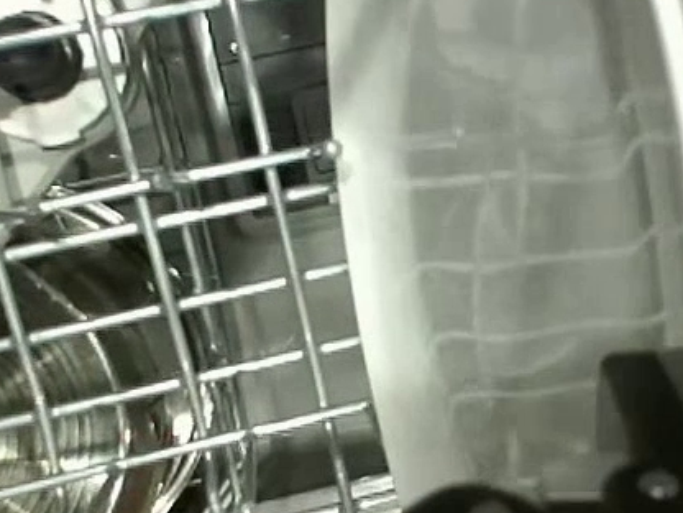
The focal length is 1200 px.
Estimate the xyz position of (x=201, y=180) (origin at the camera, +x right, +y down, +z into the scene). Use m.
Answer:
(-0.042, -0.023, 0.373)

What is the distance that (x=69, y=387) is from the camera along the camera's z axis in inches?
22.62

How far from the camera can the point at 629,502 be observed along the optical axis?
0.402 ft

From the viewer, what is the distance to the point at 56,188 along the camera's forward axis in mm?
422

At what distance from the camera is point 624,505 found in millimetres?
122

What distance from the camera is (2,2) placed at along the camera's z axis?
0.406 metres

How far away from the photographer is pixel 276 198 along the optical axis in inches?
15.11

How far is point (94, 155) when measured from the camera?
504 millimetres

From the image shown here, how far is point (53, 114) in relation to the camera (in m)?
0.410

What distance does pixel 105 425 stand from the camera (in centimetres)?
57.9
